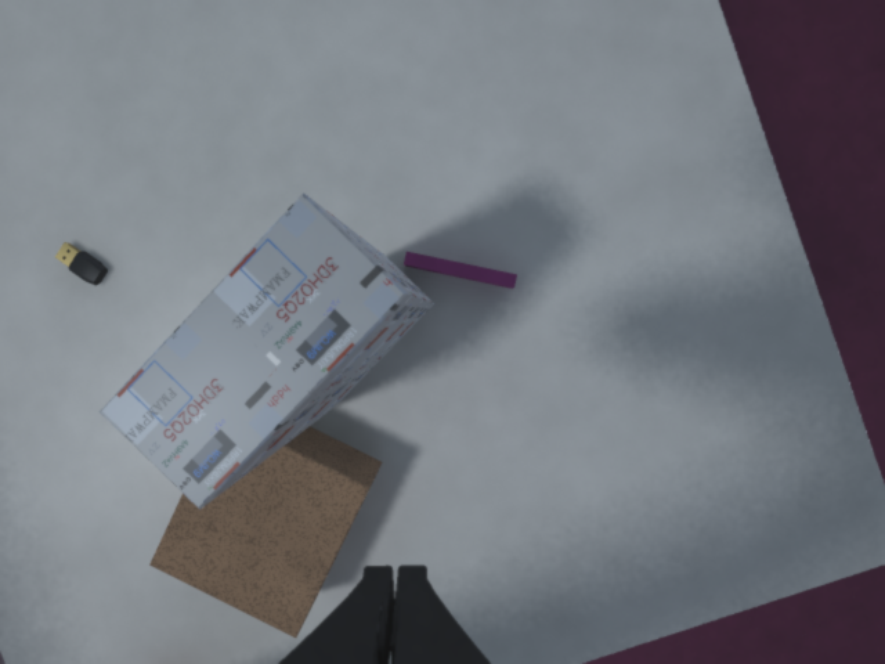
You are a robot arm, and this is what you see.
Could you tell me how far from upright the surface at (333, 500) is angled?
90°
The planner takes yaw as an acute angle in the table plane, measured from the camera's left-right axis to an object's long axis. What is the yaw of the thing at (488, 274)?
12°
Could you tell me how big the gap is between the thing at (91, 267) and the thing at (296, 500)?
12.7 centimetres
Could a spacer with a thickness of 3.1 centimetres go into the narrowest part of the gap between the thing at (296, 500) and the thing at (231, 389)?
Nope
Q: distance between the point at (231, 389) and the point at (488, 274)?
18.3 centimetres
